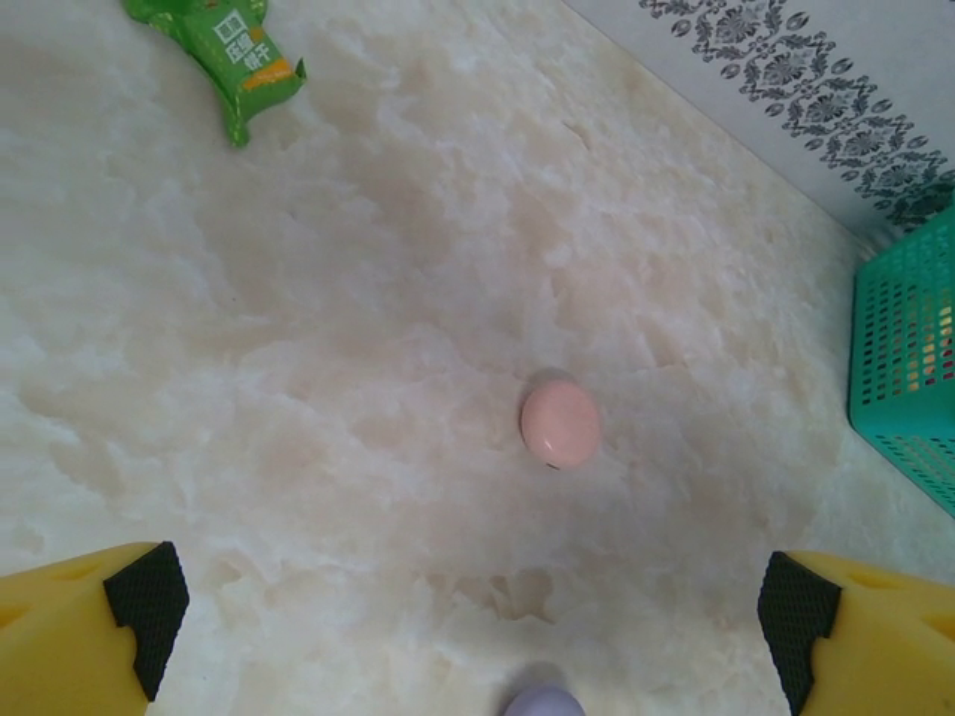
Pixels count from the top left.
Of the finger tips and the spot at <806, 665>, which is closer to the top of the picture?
the finger tips
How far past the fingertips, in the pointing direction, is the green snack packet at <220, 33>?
approximately 23.8 centimetres
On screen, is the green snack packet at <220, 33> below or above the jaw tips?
above
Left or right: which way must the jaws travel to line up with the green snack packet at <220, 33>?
left
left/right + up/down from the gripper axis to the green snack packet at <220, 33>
left by 11.7 centimetres; up by 9.1 centimetres
